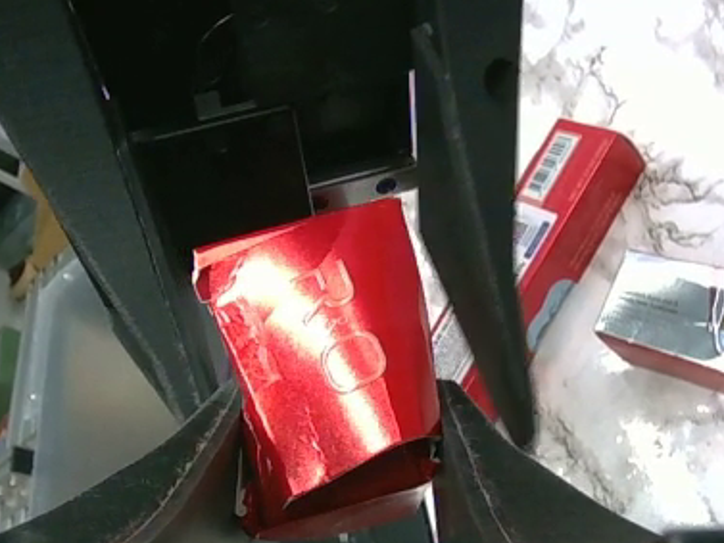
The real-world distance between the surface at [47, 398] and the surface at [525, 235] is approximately 27.1 inches.
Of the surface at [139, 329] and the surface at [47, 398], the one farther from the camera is the surface at [47, 398].
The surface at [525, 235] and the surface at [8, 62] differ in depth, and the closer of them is the surface at [8, 62].
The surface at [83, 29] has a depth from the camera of 5.8 inches.
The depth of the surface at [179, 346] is 6.0 inches.
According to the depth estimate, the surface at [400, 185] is 8.4 inches from the camera.
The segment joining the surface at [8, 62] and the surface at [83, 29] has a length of 0.6 inches.
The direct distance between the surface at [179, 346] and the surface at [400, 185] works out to 3.4 inches.
